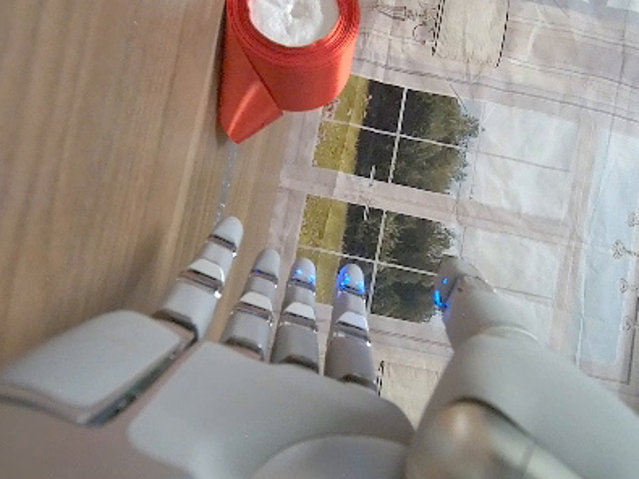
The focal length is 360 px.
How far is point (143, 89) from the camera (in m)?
0.158
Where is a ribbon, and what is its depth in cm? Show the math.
Pixel: (282, 78)
Edges: (224, 53), (349, 63)
Apparent size = √((349 − 224)² + (63 − 53)²) = 125 px
Physical size ≈ 8.2 cm
Distance from the camera = focal length × physical size ÷ apparent size = 360 × 8.2 ÷ 125 = 23.6 cm
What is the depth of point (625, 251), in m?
0.589
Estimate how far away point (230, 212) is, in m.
0.329
